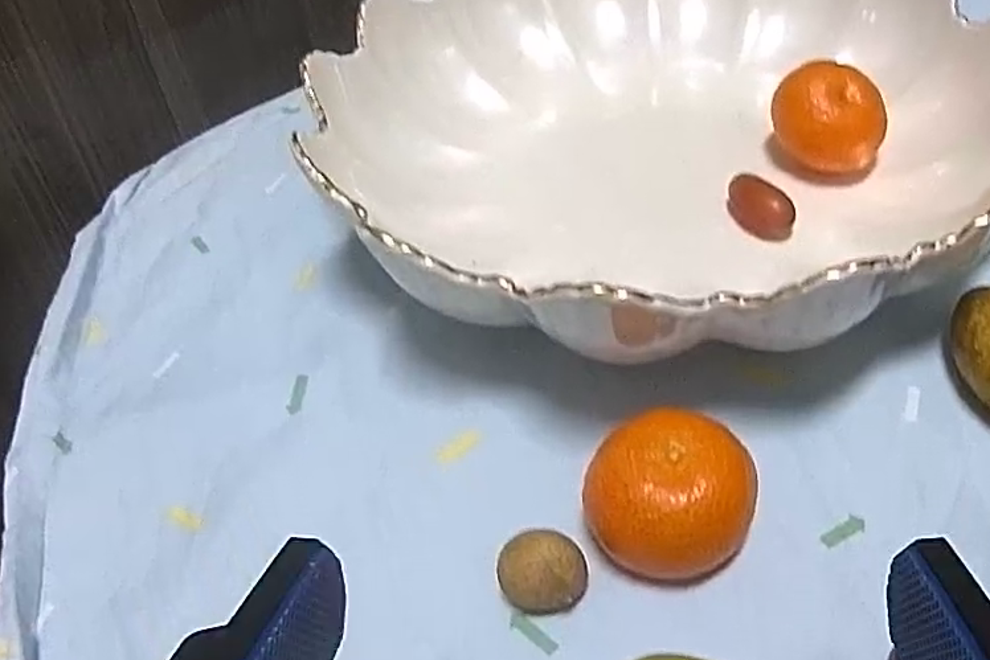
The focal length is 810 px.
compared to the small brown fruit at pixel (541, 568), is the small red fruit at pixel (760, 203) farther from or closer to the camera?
farther
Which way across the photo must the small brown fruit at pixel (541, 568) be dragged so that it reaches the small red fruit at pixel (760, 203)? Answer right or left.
right
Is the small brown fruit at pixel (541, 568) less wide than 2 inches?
yep
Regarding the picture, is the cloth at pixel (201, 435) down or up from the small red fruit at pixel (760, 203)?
down
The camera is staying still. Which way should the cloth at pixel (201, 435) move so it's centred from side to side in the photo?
right
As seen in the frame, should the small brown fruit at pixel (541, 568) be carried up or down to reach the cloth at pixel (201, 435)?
up
